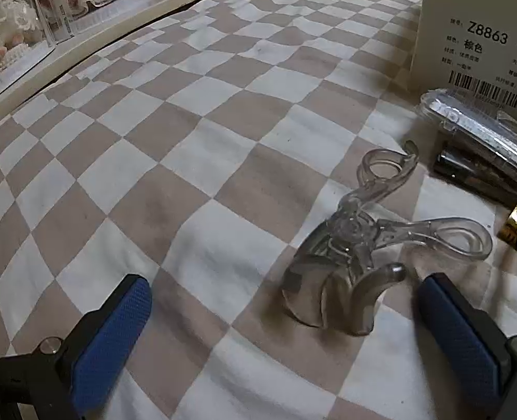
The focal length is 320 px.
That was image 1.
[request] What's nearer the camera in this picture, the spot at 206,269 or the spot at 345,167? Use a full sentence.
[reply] Of the spot at 206,269 and the spot at 345,167, the camera is closer to the spot at 206,269.
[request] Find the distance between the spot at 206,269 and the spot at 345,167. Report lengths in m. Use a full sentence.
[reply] Between the spot at 206,269 and the spot at 345,167, the distance is 0.075 metres.
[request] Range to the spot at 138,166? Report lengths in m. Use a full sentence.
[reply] The spot at 138,166 appears at a camera distance of 0.151 metres.
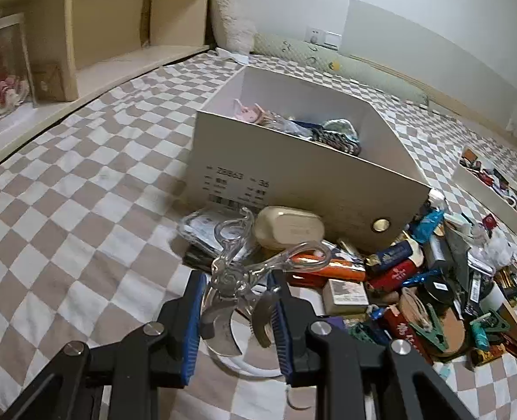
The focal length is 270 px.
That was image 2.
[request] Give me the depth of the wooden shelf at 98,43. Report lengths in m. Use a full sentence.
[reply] The camera is separated from the wooden shelf at 98,43 by 0.636 metres.
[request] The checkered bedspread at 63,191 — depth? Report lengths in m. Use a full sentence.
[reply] The checkered bedspread at 63,191 sits 0.260 metres from the camera.
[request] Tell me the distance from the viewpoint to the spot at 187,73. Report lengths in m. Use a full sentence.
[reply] The camera is separated from the spot at 187,73 by 0.681 metres.
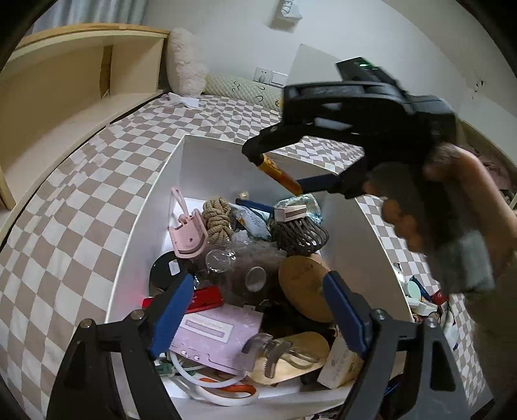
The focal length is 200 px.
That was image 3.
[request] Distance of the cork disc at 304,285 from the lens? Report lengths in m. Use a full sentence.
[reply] The distance from the camera to the cork disc at 304,285 is 0.210 metres.
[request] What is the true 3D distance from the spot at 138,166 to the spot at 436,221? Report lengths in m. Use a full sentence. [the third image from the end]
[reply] Measured in 3D, the distance from the spot at 138,166 to the spot at 436,221 is 0.140 metres.
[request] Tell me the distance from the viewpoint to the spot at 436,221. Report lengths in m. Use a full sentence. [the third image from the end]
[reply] The distance from the camera to the spot at 436,221 is 0.114 metres.
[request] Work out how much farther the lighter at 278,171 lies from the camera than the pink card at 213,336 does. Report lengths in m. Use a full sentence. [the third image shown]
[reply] Subtracting the depth of the pink card at 213,336 from that of the lighter at 278,171 gives 0.029 metres.
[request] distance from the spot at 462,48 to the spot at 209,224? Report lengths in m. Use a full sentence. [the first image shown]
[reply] The distance separating the spot at 462,48 and the spot at 209,224 is roughly 0.179 metres.
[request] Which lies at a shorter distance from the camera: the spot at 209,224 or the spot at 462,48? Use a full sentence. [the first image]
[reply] In the depth comparison of the spot at 209,224 and the spot at 462,48, the closer one is the spot at 209,224.
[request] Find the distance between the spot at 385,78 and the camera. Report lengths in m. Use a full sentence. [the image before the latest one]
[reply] The spot at 385,78 lies at roughly 1.049 metres from the camera.
